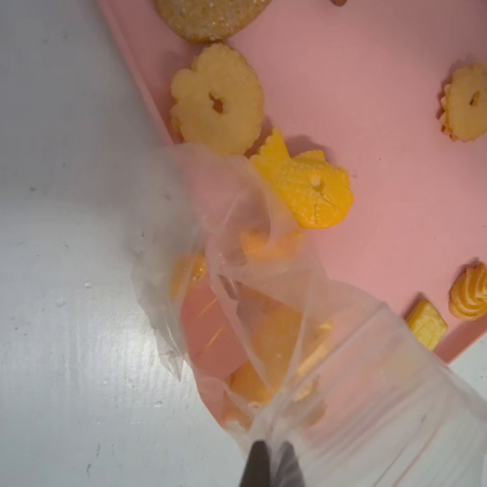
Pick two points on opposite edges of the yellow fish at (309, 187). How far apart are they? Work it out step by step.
Actual span ≈ 5.4 cm
Edges: (260, 147), (345, 216)
Span in pixels = √((345 − 260)² + (216 − 147)²) = 109 px
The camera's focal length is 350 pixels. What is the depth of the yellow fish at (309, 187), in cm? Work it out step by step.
Depth = focal length × actual span / span in pixels = 350 × 5.4 / 109 = 17.3 cm
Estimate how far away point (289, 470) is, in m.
0.079
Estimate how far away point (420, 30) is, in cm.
19.4
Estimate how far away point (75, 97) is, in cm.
13.7
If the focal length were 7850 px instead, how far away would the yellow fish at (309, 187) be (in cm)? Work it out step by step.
Depth = focal length × actual span / span in pixels = 7850 × 5.4 / 109 = 388.9 cm
